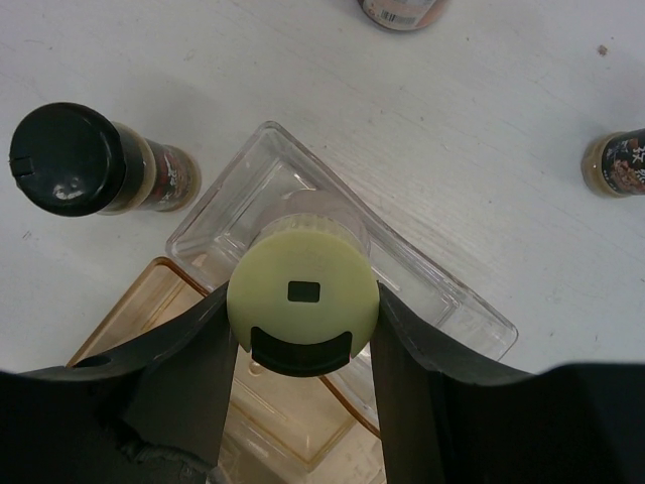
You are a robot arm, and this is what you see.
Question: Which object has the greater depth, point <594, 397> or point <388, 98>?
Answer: point <388, 98>

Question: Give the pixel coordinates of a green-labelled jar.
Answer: Not in this picture.

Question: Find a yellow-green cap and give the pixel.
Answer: <300, 287>

